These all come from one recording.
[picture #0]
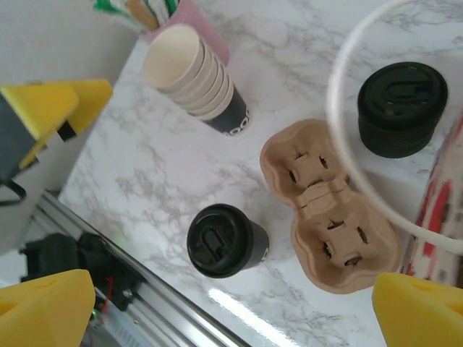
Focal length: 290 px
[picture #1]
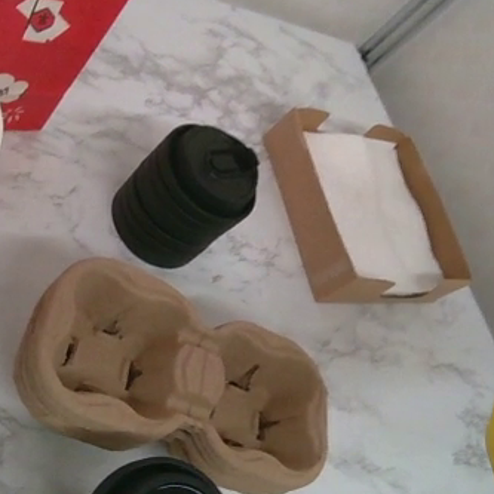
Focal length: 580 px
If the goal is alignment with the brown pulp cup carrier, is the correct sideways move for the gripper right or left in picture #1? left
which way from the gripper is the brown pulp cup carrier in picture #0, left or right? right
